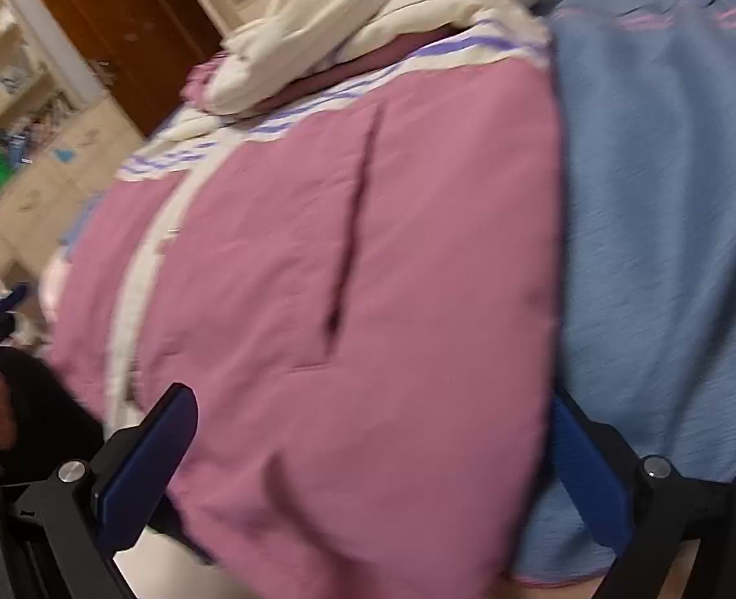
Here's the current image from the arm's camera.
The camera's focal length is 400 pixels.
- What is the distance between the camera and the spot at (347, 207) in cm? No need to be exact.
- Estimated at 18 cm.
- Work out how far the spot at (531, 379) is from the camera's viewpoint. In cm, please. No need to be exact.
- Estimated at 10 cm.
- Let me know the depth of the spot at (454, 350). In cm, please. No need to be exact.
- I'd estimate 12 cm.
